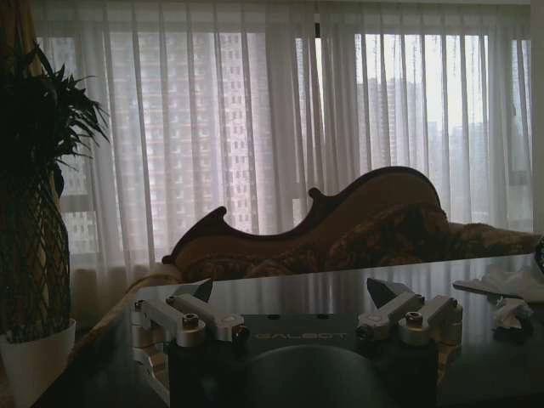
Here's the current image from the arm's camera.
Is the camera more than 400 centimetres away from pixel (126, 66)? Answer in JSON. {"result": false}
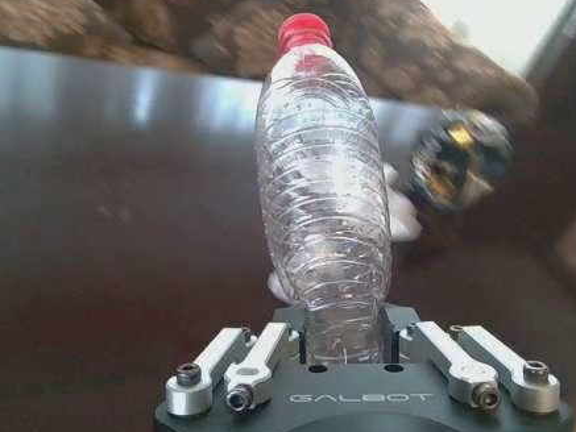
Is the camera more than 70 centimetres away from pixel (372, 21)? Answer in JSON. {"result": true}
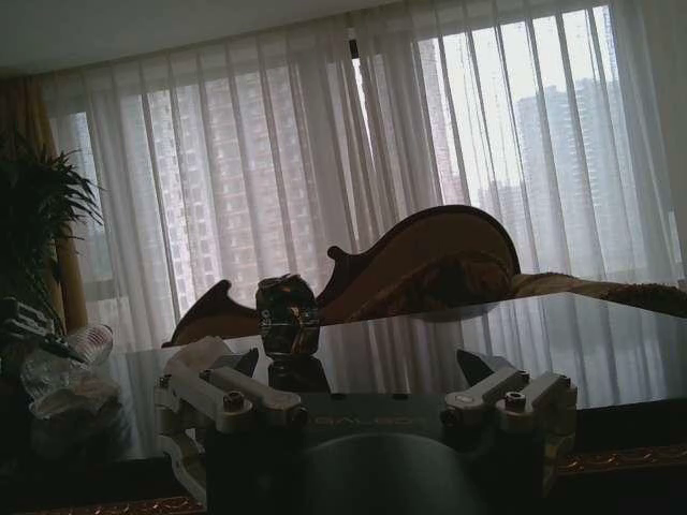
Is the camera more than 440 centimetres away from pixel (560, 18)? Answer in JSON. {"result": false}
